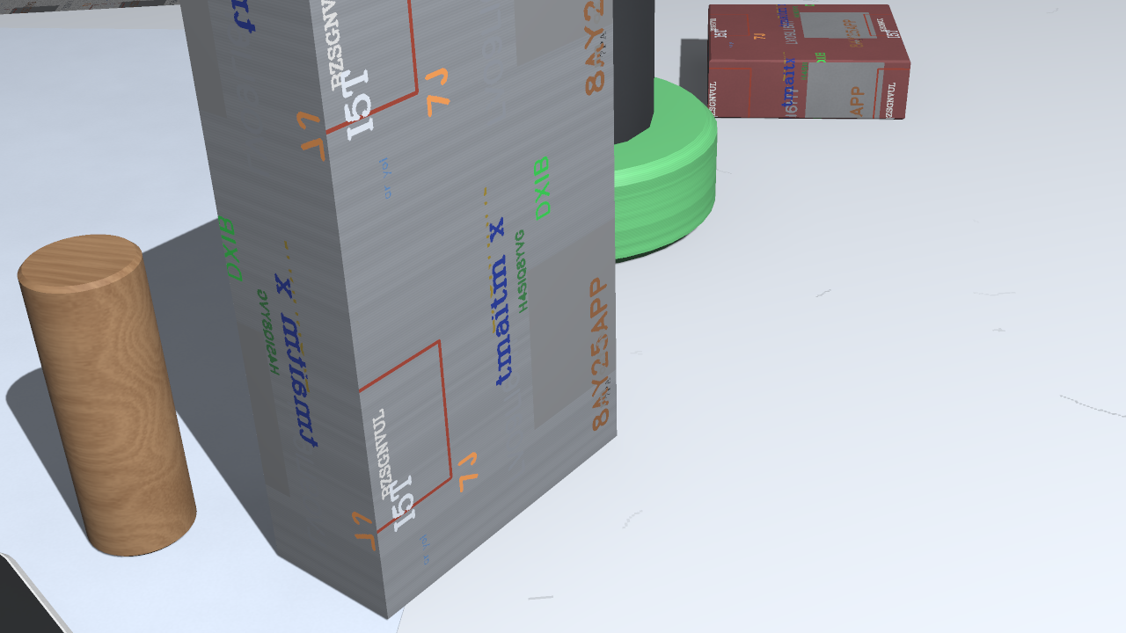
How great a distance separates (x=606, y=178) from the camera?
332mm

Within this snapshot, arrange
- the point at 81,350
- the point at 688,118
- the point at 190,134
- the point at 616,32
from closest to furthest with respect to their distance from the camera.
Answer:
the point at 81,350
the point at 616,32
the point at 688,118
the point at 190,134

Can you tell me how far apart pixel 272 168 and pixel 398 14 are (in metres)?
0.040

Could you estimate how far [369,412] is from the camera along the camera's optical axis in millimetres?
287

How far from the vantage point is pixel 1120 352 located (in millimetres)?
407

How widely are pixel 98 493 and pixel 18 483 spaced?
0.053 metres

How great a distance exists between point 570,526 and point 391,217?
10.9 cm

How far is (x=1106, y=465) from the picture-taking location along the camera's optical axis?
0.360 metres

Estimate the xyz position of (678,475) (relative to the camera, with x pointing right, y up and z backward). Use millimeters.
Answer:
(31, -43, -361)

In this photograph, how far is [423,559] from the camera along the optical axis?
319 mm

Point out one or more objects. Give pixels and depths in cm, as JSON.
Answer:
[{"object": "cylinder", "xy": [110, 391], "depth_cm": 31.3}]

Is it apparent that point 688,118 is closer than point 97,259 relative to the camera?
No

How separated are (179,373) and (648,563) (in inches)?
6.53

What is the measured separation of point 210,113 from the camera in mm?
273

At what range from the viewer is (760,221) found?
49.0 cm

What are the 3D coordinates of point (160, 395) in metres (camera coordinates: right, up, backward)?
(-0.097, -0.019, -0.324)

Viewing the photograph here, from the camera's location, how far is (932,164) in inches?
20.76

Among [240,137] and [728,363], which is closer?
[240,137]
